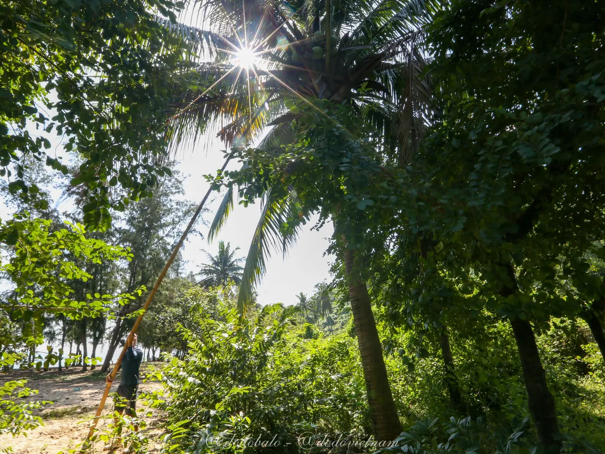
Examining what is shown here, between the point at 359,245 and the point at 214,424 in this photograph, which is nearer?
the point at 359,245

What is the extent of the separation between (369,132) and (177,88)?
2.95 meters

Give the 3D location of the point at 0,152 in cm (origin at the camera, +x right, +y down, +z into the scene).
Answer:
(-149, -37, 179)

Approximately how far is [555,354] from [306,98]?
22.1 ft

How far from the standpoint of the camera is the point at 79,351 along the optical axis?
24804mm

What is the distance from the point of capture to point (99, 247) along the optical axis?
104 inches

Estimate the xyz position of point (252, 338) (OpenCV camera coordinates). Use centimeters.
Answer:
(-62, 138, 452)

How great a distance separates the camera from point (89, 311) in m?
2.28

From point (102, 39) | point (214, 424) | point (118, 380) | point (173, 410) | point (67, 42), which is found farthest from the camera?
point (118, 380)

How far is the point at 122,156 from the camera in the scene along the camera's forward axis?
2.20 metres

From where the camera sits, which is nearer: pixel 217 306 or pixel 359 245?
pixel 359 245

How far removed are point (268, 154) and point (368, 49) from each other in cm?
353

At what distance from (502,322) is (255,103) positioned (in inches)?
205

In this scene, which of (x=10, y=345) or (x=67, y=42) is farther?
(x=10, y=345)

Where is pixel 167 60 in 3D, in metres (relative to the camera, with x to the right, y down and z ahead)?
(-0.83, -1.03, 2.26)

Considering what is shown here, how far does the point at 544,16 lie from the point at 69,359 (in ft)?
12.2

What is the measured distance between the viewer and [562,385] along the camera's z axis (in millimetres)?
5632

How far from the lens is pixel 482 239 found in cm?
170

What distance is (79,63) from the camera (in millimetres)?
2142

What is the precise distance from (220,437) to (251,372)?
4.26ft

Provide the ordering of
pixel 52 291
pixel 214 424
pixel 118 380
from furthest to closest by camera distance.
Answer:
pixel 118 380, pixel 214 424, pixel 52 291

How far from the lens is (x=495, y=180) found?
180 centimetres

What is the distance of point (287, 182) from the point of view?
3.10m
